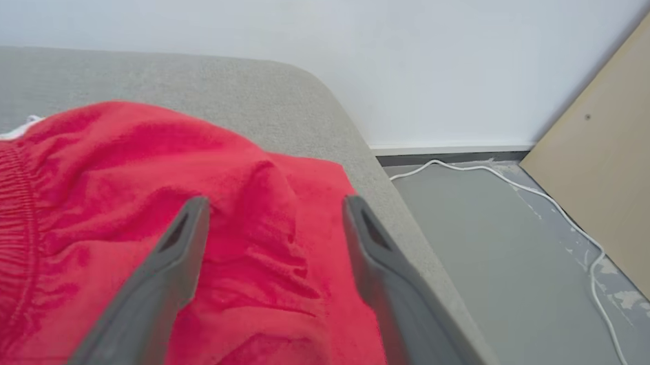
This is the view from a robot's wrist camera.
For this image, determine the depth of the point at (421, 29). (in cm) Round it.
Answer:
54
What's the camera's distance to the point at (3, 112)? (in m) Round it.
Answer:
0.24
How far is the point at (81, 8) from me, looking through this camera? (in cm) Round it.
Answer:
40
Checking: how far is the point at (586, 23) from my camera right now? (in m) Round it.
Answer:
0.59
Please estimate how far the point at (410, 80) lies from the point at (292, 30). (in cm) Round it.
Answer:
22
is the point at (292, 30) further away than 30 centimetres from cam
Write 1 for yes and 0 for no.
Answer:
1
